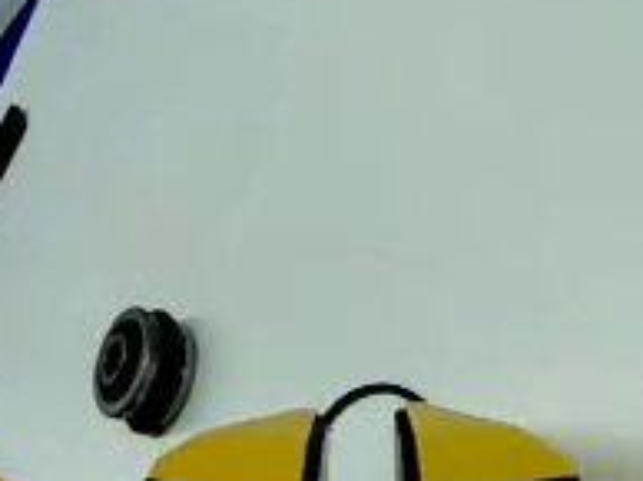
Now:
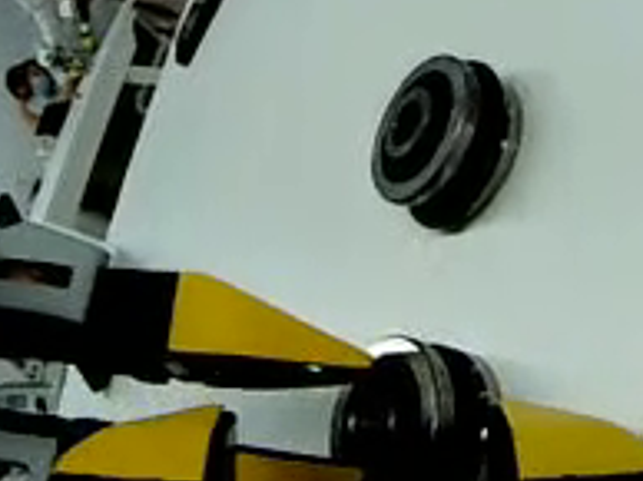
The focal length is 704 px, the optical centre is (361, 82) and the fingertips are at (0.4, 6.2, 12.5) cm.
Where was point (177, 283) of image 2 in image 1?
out of view
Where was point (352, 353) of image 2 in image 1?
out of view
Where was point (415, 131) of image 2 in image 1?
[118, 365]
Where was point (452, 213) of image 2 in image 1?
[150, 424]
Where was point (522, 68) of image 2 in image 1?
[195, 312]
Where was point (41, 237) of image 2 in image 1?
out of view
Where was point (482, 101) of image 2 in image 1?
[162, 344]
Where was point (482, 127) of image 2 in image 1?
[163, 363]
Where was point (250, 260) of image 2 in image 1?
[2, 442]
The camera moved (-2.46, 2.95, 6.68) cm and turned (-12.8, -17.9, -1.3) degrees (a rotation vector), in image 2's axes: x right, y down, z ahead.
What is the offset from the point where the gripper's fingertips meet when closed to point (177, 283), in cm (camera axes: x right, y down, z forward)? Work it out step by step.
In image 1: out of view, so can't triangulate
Depth by eye ≈ 15.4 cm
Right of the camera ≈ -4.3 cm
Down from the camera ≈ 4.6 cm
Offset = (right, down, depth) - fingertips = (-4.3, 4.6, 15.4) - (0.4, 6.2, 12.5) = (-4.7, -1.6, 2.9) cm
Between the fingers? no
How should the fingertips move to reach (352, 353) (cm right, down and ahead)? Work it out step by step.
In image 1: out of view, so can't triangulate
Depth by eye ≈ 14.6 cm
Right of the camera ≈ -0.2 cm
Down from the camera ≈ 5.9 cm
Offset = (right, down, depth) - fingertips = (-0.2, 5.9, 14.6) - (0.4, 6.2, 12.5) = (-0.6, -0.3, 2.1) cm
Between the fingers? no
